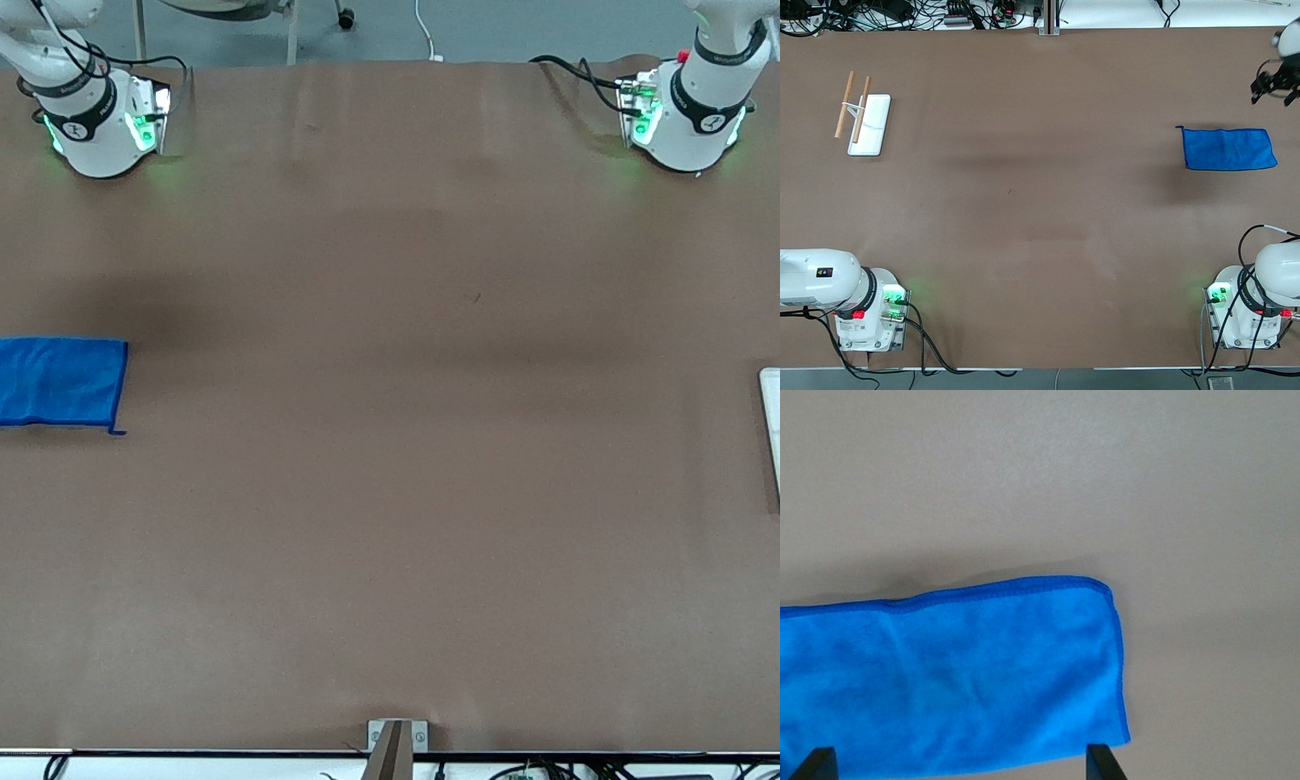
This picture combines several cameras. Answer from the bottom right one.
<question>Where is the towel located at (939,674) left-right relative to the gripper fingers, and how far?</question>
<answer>Something like 2.7 cm left.</answer>
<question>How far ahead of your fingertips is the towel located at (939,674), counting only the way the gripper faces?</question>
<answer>Still 16.2 cm.</answer>
